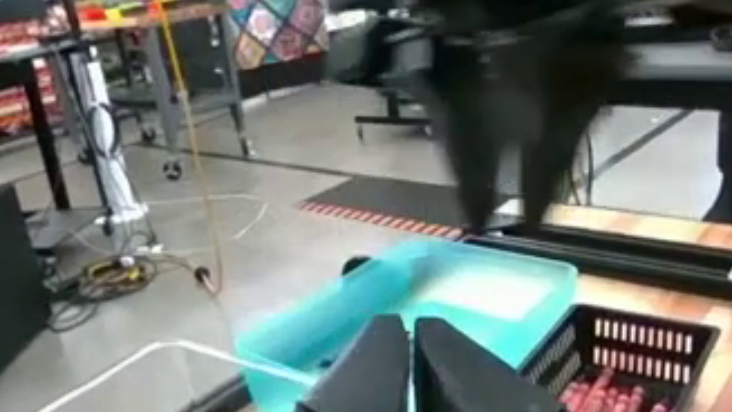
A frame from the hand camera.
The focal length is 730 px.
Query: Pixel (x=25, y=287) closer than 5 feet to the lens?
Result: no
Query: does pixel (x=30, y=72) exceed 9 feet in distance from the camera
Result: yes
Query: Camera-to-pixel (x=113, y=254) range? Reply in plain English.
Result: It's roughly 11.0 feet from the lens.
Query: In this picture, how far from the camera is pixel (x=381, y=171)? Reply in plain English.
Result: 13.4 feet or so.
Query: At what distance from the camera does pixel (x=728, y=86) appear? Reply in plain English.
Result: It's about 3.1 feet away.
